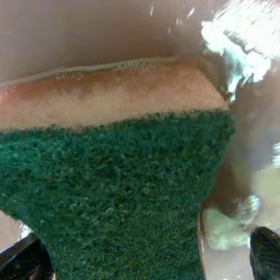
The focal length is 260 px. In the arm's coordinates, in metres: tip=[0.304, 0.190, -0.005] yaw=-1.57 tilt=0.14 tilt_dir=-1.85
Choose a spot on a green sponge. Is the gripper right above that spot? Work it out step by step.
Green sponge: at (105, 185)
Going straight down, the gripper lands at: (151, 238)
Error right in the picture: about -0.013 m
Error up in the picture: about 0.039 m
Picture right, in the arm's axes = (cos(yaw), sin(yaw)) = (cos(-1.57), sin(-1.57)) = (0.001, -1.000)
Picture up, in the arm's axes = (-sin(yaw), cos(yaw)) = (1.000, 0.001)
Move = error right * picture right + error up * picture up = -0.013 * (0.001, -1.000) + 0.039 * (1.000, 0.001) = (0.039, 0.013) m
Goal = tip + move = (0.304, 0.190) + (0.039, 0.013) = (0.343, 0.203) m
Length of the move = sqrt(0.039^2 + 0.013^2) = 0.041 m
Lined up (within 0.02 m)? 0.041 >= 0.02, so no
